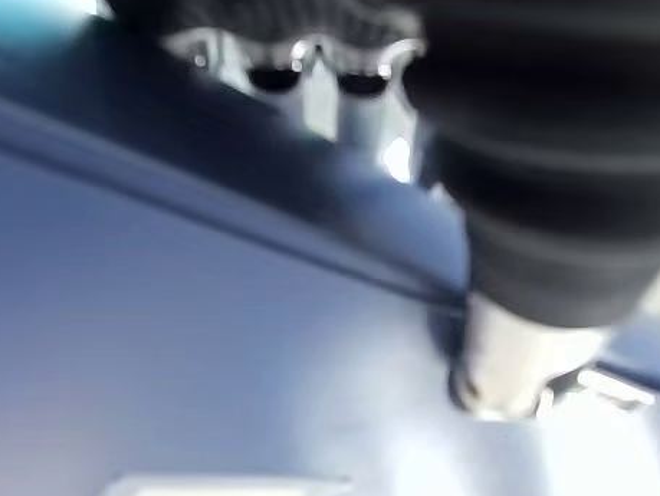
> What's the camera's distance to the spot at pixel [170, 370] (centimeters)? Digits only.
8.3
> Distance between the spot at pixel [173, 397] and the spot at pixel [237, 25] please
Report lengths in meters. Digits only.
0.070
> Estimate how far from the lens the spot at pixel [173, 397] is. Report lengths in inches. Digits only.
3.5
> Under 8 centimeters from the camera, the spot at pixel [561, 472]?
No
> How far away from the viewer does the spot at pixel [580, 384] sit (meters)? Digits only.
0.096
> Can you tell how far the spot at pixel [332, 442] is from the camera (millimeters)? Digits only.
125
